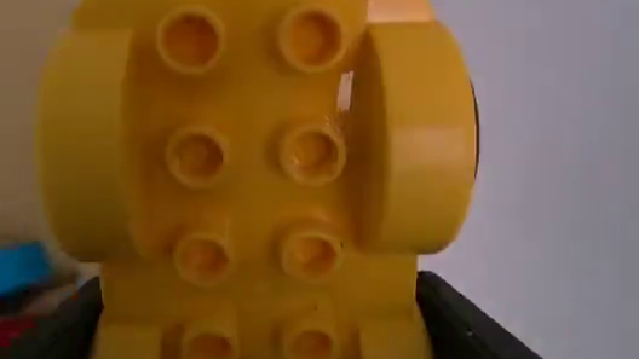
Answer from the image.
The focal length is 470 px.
Question: How far is the orange-yellow brick at pixel (255,212) from my fingertips (cm)?
Answer: 3.3

